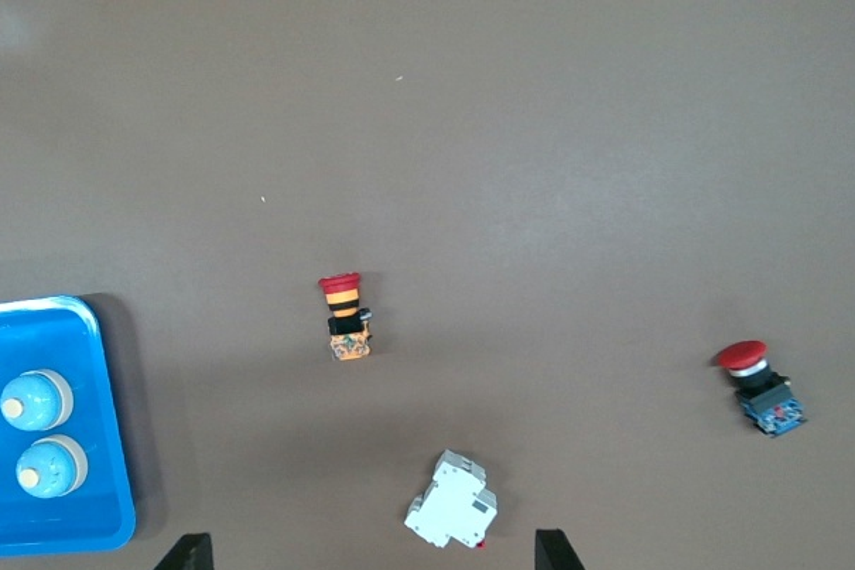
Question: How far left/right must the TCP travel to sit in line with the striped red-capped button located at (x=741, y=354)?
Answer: 29.3 cm right

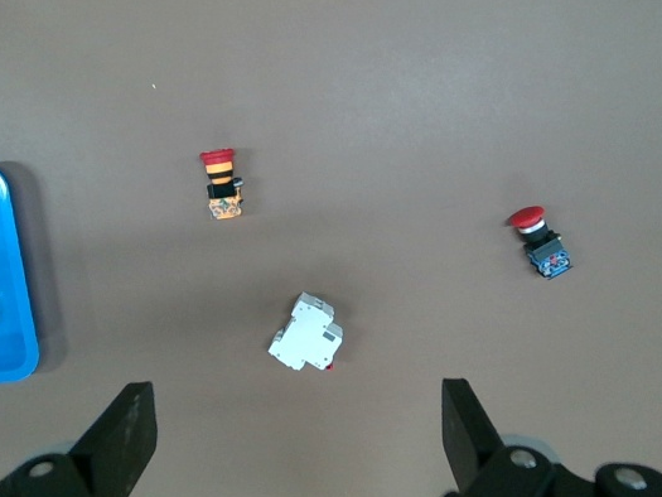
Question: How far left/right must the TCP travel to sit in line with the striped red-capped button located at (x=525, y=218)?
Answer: 22.9 cm right

